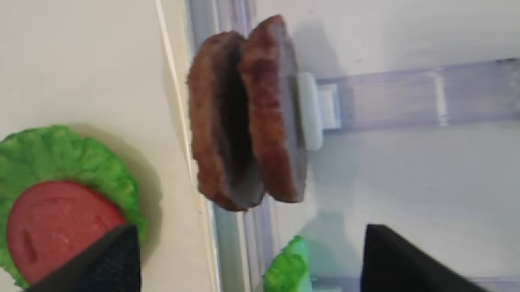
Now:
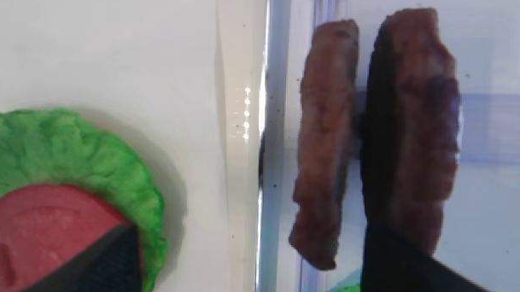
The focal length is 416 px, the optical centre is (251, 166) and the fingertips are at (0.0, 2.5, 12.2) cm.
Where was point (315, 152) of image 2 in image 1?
[196, 120]
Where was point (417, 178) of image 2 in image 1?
[260, 130]
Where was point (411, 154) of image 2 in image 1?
[253, 113]
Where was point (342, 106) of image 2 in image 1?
[207, 87]
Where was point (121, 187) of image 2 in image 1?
[105, 179]
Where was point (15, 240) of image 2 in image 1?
[33, 226]
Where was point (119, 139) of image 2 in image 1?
[99, 142]
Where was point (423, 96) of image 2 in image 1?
[252, 73]
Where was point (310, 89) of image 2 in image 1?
[190, 79]
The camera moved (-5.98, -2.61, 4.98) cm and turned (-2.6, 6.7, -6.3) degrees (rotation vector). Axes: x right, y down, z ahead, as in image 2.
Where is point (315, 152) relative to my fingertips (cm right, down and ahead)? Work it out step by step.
In image 1: (196, 120)
Lens distortion: small
Corrected for the turn = (196, 120) rotated by (2.6, -6.7, 6.3) degrees = (152, 91)
Disparity in x = 152 − 315 = -163 px
Pixels from centre = 152 − 251 = -99 px
Depth = (focal length × move right − pixels from centre × move ahead) / disparity = (416 × (-5.98) − (-99) × 4.98) / (-163) = (-2487.68 − (-493.02)) / (-163) = -1994.66 / (-163) = 12.2 cm
Right of the camera = (x − centre x) × depth / focal length = (315 − 251) × 12.2 / 416 = 1.9 cm
Down from the camera = (y − centre y) × depth / focal length = (152 − 166) × 12.2 / 416 = -0.4 cm
From the fingertips = (right, down, depth) − fingertips = (1.9, -0.4, 12.2) − (0.0, 2.5, 12.2) = (1.9, -2.9, 0.0) cm
Is that point where the fingertips would close? no
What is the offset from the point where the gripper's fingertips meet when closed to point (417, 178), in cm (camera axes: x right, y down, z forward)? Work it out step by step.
In image 1: (260, 130)
Lens distortion: small
Corrected for the turn = (260, 130) rotated by (2.6, -6.7, 6.3) degrees = (216, 109)
Disparity in x = 216 − 417 = -201 px
Pixels from centre = 216 − 251 = -35 px
Depth = (focal length × move right − pixels from centre × move ahead) / disparity = (416 × (-5.98) − (-35) × 4.98) / (-201) = (-2487.68 − (-174.3)) / (-201) = -2313.38 / (-201) = 11.5 cm
Right of the camera = (x − centre x) × depth / focal length = (417 − 251) × 11.5 / 416 = 4.6 cm
Down from the camera = (y − centre y) × depth / focal length = (178 − 166) × 11.5 / 416 = 0.3 cm
From the fingertips = (right, down, depth) − fingertips = (4.6, 0.3, 11.5) − (0.0, 2.5, 12.2) = (4.6, -2.2, -0.7) cm
Is that point where the fingertips would close? no
